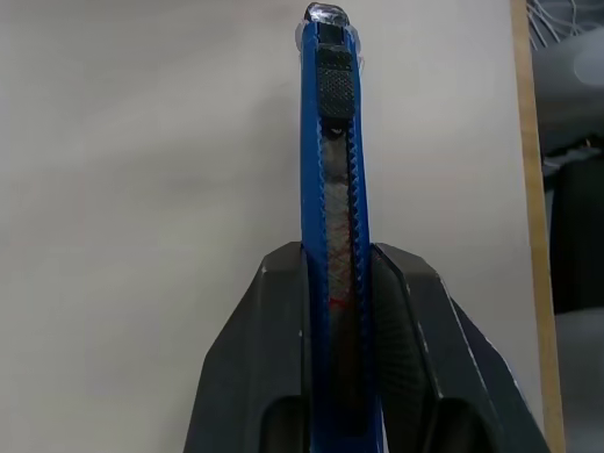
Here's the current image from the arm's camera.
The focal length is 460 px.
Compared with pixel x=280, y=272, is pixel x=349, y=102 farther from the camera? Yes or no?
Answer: yes
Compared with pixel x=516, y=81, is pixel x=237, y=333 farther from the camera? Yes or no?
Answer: no
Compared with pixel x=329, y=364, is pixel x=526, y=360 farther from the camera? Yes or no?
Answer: yes
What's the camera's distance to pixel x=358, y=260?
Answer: approximately 8.8 centimetres
